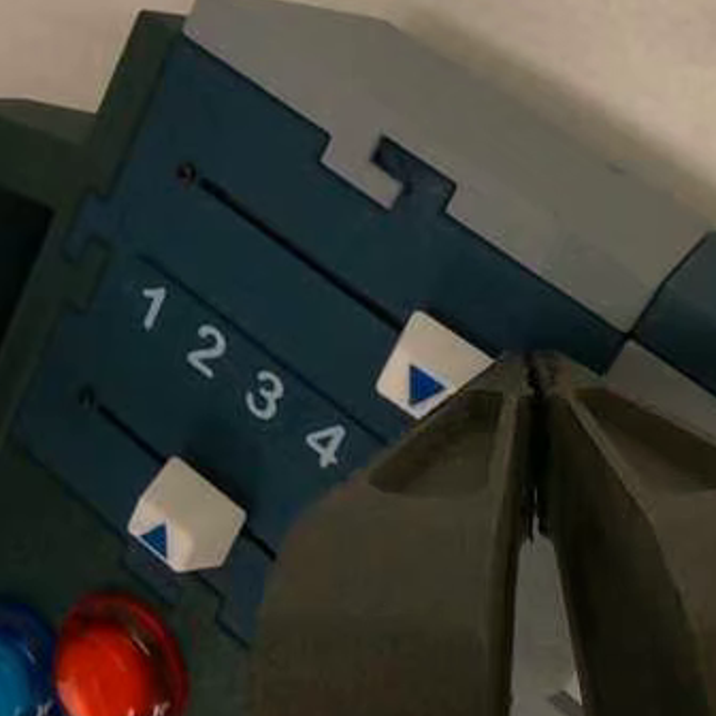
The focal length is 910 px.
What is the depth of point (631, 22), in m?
0.223
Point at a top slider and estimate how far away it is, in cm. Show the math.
Location: (429, 367)
Edge pixels: (402, 411), (455, 334)
Apparent size = sqrt((455 - 402)^2 + (411 - 334)^2) = 93 px
Physical size ≈ 1.5 cm
Distance from the camera = focal length * physical size / apparent size = 910 * 1.5 / 93 = 14.7 cm
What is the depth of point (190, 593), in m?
0.184
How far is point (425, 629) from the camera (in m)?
0.070
